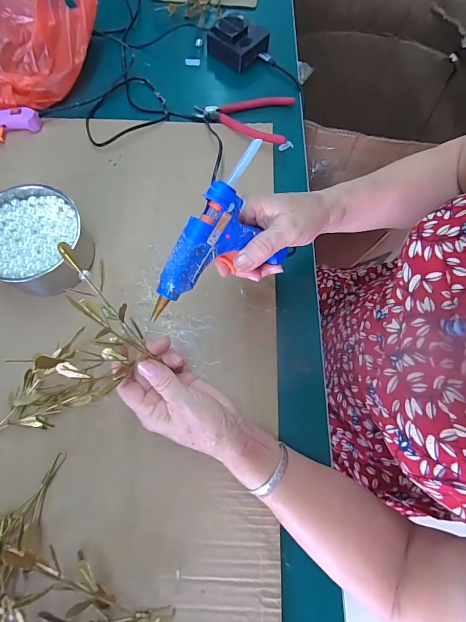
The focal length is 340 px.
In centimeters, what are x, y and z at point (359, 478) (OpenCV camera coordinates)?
(14.6, 19.4, 41.2)

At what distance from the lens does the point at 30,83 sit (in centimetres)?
48.2

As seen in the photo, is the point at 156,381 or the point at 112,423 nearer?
the point at 156,381

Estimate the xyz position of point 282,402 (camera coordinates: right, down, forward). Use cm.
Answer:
(5.5, 10.3, 39.5)

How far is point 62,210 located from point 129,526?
35.1 cm

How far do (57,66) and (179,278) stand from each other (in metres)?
0.461

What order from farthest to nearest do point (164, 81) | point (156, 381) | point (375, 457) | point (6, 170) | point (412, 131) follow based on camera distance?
point (412, 131) → point (164, 81) → point (6, 170) → point (375, 457) → point (156, 381)

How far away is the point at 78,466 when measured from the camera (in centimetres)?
36.0

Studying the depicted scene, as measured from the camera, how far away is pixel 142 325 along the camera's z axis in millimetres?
404

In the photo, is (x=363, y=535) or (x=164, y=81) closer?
(x=363, y=535)

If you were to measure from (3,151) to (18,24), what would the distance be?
20.1cm

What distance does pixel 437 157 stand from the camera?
368 mm

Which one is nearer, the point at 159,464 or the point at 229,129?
the point at 159,464

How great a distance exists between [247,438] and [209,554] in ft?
0.415

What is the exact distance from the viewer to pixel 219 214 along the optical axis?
26.6 cm

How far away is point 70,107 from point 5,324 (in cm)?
33.4

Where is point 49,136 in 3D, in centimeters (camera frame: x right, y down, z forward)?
(-27.1, -25.8, 48.3)

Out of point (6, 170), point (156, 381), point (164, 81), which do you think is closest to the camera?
point (156, 381)

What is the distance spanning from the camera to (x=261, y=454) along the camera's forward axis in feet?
1.059

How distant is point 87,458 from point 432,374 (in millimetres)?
337

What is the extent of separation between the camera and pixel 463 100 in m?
0.904

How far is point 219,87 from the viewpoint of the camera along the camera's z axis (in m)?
0.557

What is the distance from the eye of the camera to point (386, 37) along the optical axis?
87.1 centimetres
